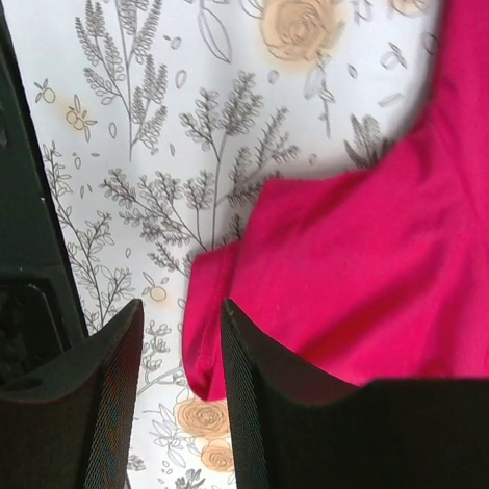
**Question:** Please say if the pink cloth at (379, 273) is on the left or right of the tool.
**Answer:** I'd say right.

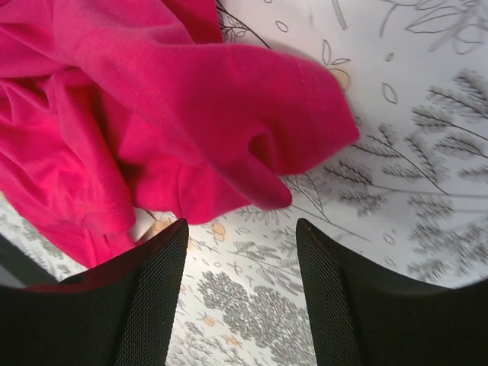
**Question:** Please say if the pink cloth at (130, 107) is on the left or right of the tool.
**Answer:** I'd say left.

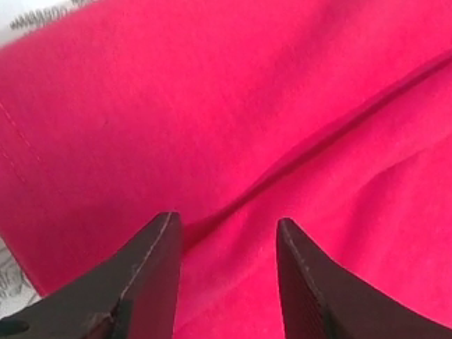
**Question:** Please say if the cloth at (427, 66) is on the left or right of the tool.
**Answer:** I'd say right.

